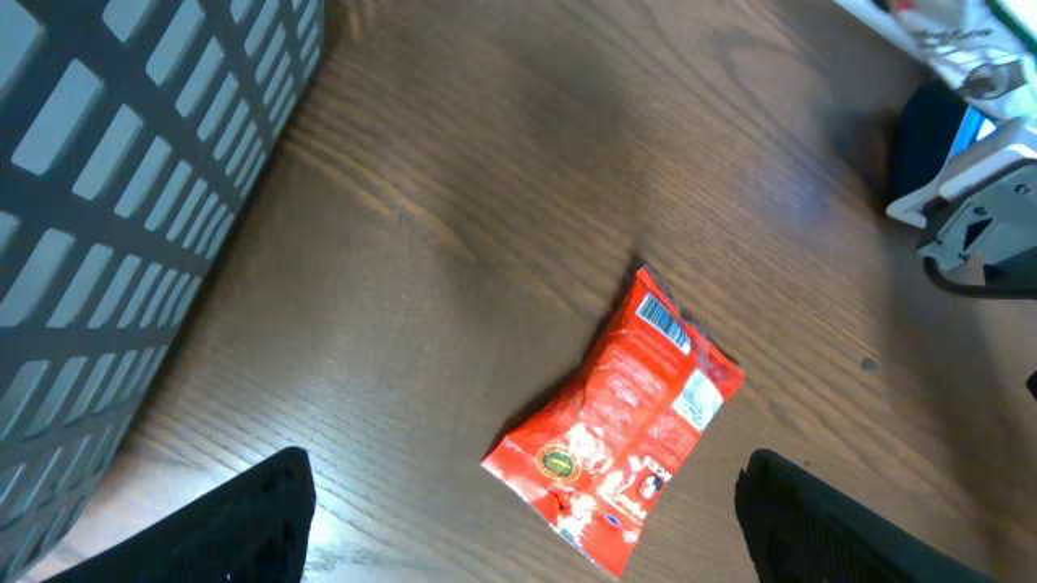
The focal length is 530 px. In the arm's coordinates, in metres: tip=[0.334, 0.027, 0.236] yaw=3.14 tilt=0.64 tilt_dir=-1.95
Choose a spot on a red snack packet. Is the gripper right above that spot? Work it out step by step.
Red snack packet: pixel (588, 460)
Spot straight below the gripper: (415, 395)
Offset right in the image ~ 0.105 m
Offset up in the image ~ -0.039 m
Image right, in the arm's axes = (cos(yaw), sin(yaw)) = (cos(3.14), sin(3.14)) = (-1.000, 0.002)
Image up, in the arm's axes = (-sin(yaw), cos(yaw)) = (-0.002, -1.000)
Move = offset right * image right + offset up * image up = 0.105 * (-1.000, 0.002) + (-0.039) * (-0.002, -1.000) = (-0.105, 0.039) m
New position = tip + move = (0.334, 0.027) + (-0.105, 0.039) = (0.229, 0.066) m
Distance to move = sqrt((-0.105)**2 + 0.039**2) = 0.112 m
Lined up (within 0.02 m)? 0.112 >= 0.02, so no
